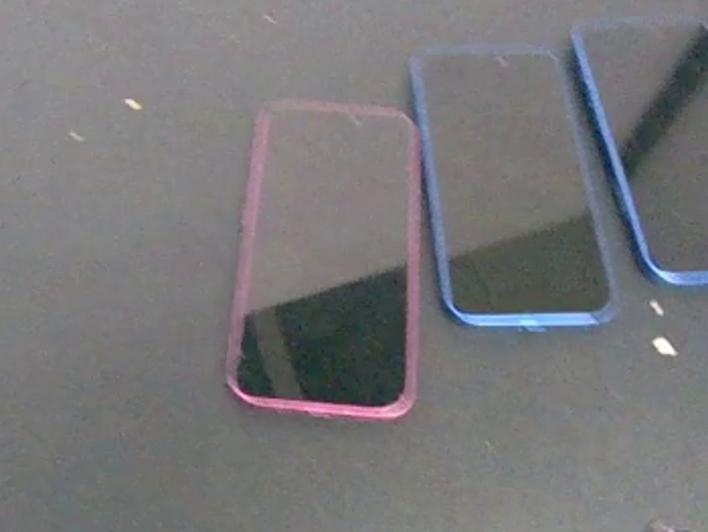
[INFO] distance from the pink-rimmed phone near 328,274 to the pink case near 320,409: 6.1 cm.
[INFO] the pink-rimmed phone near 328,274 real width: 7.5 cm.
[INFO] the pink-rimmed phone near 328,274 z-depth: 33.7 cm.
